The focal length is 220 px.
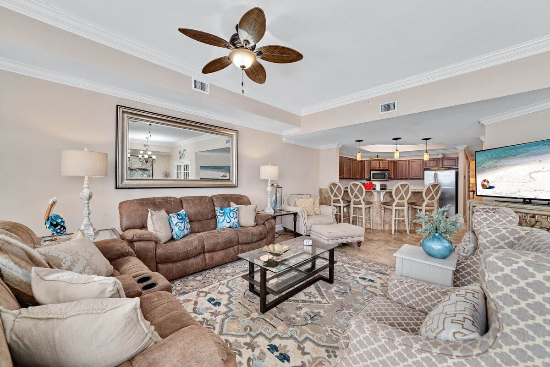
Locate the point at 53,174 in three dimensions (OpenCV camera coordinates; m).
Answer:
(-2.58, -0.11, 2.52)

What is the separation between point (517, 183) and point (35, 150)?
19.5 feet

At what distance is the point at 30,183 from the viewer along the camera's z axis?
2.39m

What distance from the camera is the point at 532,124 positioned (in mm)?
2963

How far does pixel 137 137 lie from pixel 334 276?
334cm

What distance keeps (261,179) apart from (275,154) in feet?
2.43

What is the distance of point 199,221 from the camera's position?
338 cm

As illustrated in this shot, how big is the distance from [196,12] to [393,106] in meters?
2.95

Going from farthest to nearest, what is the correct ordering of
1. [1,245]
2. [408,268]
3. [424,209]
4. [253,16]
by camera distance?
[424,209] > [408,268] > [253,16] > [1,245]

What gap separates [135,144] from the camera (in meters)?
3.10

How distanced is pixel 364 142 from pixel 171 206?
4.93 m

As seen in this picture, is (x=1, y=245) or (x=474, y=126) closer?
(x=1, y=245)

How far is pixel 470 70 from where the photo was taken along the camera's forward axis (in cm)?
276

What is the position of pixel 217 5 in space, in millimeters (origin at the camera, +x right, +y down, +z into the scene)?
(-511, -1596, 1938)

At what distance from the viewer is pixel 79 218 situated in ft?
8.75

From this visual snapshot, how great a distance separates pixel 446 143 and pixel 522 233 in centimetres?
565

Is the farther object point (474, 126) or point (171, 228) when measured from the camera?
point (474, 126)

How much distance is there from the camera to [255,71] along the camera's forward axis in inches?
92.3

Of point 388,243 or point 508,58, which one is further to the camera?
point 388,243

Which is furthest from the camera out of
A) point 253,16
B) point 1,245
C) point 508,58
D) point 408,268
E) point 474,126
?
point 474,126

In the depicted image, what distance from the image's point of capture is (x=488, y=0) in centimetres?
185

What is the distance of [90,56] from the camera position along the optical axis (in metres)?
2.30

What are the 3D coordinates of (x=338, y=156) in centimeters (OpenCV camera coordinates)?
(182, -79, 620)
